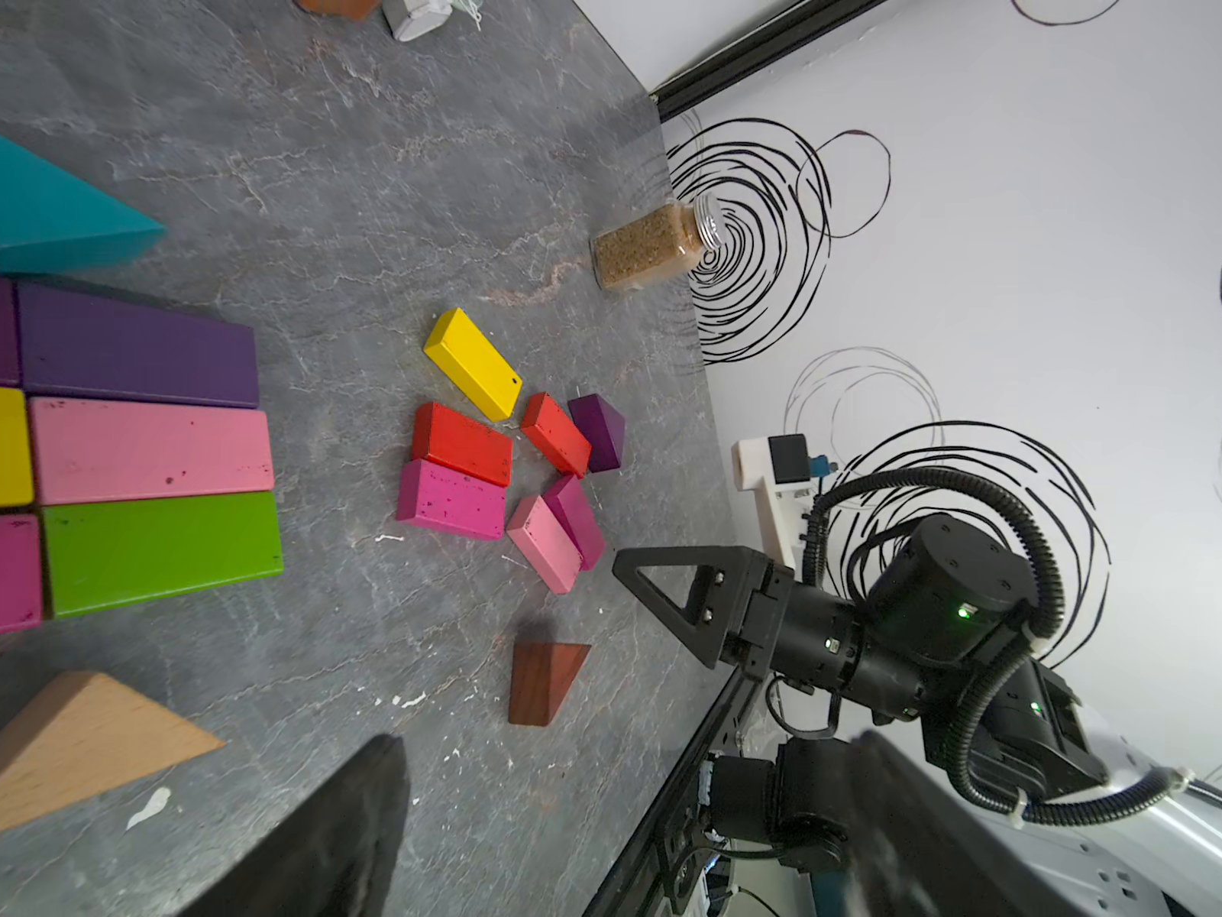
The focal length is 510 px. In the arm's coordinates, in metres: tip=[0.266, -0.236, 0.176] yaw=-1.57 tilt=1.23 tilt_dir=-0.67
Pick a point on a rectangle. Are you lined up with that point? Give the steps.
Rectangle: at (110, 450)
Where the gripper would land if lowered vertically: (192, 718)
Gap right in the image ≈ -0.045 m
Gap up in the image ≈ 0.073 m
Image right, in the arm's axes = (cos(yaw), sin(yaw)) = (cos(-1.57), sin(-1.57)) = (0.001, -1.000)
Image up, in the arm's axes = (-sin(yaw), cos(yaw)) = (1.000, 0.001)
Move = gap right * image right + gap up * image up = -0.045 * (0.001, -1.000) + 0.073 * (1.000, 0.001) = (0.073, 0.045) m
New position = tip + move = (0.266, -0.236) + (0.073, 0.045) = (0.339, -0.191) m
Length of the move = sqrt(0.073^2 + 0.045^2) = 0.086 m
Lined up (within 0.02 m)? 0.086 >= 0.02, so no
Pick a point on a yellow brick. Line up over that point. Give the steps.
Yellow brick: at (456, 348)
Where the gripper would land if lowered vertically: (192, 718)
Gap right in the image ≈ 0.076 m
Gap up in the image ≈ 0.172 m
Image right, in the arm's axes = (cos(yaw), sin(yaw)) = (cos(-1.57), sin(-1.57)) = (0.001, -1.000)
Image up, in the arm's axes = (-sin(yaw), cos(yaw)) = (1.000, 0.001)
Move = gap right * image right + gap up * image up = 0.076 * (0.001, -1.000) + 0.172 * (1.000, 0.001) = (0.172, -0.076) m
New position = tip + move = (0.266, -0.236) + (0.172, -0.076) = (0.438, -0.312) m
Length of the move = sqrt(0.172^2 + (-0.076)^2) = 0.188 m
Already lined up (within 0.02 m)? 0.188 >= 0.02, so no
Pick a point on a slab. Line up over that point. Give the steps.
Slab: at (100, 348)
Where the gripper would land if lowered vertically: (192, 718)
Gap right in the image ≈ -0.055 m
Gap up in the image ≈ 0.100 m
Image right, in the arm's axes = (cos(yaw), sin(yaw)) = (cos(-1.57), sin(-1.57)) = (0.001, -1.000)
Image up, in the arm's axes = (-sin(yaw), cos(yaw)) = (1.000, 0.001)
Move = gap right * image right + gap up * image up = -0.055 * (0.001, -1.000) + 0.100 * (1.000, 0.001) = (0.100, 0.055) m
New position = tip + move = (0.266, -0.236) + (0.100, 0.055) = (0.366, -0.181) m
Length of the move = sqrt(0.100^2 + 0.055^2) = 0.114 m
Already lined up (within 0.02 m)? 0.114 >= 0.02, so no
